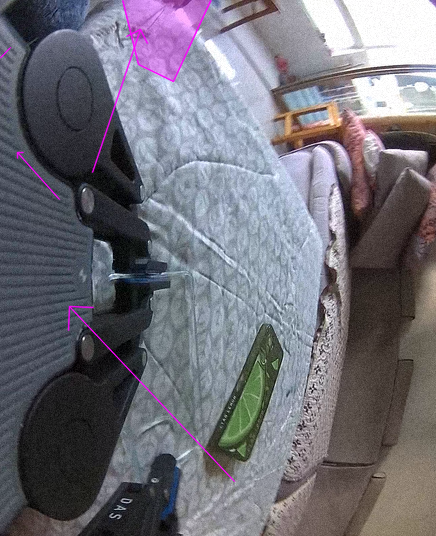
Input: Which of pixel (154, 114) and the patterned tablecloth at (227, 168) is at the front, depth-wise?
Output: pixel (154, 114)
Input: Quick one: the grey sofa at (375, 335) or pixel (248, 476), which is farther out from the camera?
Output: the grey sofa at (375, 335)
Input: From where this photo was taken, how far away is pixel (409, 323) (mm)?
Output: 966 mm
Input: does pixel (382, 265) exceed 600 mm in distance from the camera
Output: yep
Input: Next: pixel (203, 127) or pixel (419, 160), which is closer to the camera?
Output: pixel (203, 127)
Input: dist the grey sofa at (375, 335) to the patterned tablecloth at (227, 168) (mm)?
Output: 1150 mm
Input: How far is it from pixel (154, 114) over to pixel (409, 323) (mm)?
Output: 1336 mm
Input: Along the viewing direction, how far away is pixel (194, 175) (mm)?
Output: 144 mm
